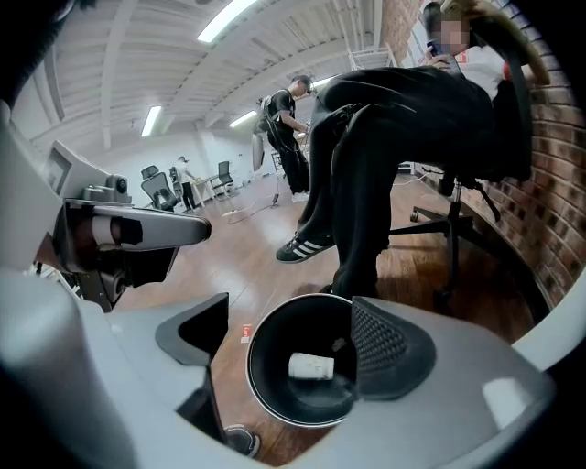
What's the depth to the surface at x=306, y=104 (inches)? Estimated at 139.3 in.
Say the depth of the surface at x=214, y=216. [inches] 81.5 in, roughly.
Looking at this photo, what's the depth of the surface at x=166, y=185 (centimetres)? About 194.2 cm.
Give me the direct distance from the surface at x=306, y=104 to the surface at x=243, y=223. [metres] Looks like 4.592 m.
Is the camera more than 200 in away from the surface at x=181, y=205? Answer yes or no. no
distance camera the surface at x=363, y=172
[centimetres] 24.2 cm, roughly.
